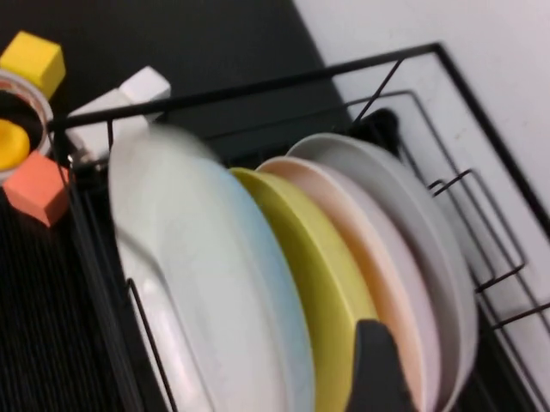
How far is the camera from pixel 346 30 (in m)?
0.537

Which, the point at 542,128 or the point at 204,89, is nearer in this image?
the point at 542,128

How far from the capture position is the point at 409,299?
24.0 cm

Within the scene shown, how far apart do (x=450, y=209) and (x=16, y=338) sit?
1.204 ft

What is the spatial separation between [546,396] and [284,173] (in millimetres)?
321

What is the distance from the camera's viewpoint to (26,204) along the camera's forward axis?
392 mm

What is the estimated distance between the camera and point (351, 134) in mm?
483

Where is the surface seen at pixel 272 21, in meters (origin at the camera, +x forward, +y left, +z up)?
(0.542, 0.000, 0.204)

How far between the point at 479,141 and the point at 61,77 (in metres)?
0.359

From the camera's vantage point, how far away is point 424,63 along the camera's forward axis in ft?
1.522

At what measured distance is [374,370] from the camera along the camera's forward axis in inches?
3.60

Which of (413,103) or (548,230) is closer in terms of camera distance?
(548,230)

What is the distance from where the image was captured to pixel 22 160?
411 millimetres

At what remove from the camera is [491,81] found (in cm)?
39.8

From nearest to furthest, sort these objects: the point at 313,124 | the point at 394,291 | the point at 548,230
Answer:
the point at 394,291 → the point at 548,230 → the point at 313,124

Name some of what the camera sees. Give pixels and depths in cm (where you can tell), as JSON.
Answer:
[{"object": "yellow plate", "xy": [331, 296]}, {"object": "light blue plate", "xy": [288, 300]}, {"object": "grey plate", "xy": [421, 236]}, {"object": "pink plate", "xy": [382, 284], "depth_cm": 24.6}]

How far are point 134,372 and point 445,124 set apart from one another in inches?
12.81

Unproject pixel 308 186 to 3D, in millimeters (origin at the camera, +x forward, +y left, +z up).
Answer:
(283, -20, 17)
